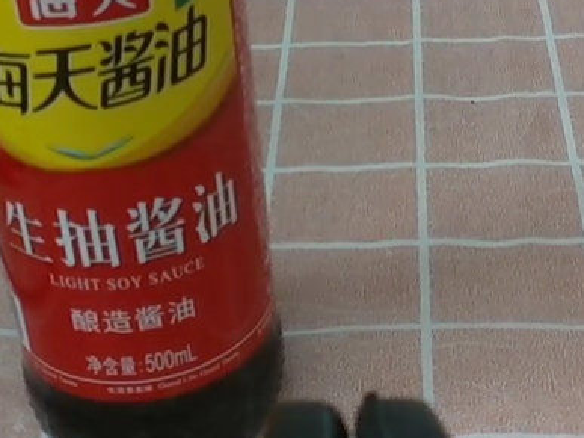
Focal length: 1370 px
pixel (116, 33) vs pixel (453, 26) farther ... Pixel (453, 26)
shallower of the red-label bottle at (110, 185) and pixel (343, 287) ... The red-label bottle at (110, 185)
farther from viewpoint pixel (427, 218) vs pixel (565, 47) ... Pixel (565, 47)
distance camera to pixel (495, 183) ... 42.4 cm
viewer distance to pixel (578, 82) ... 47.2 cm
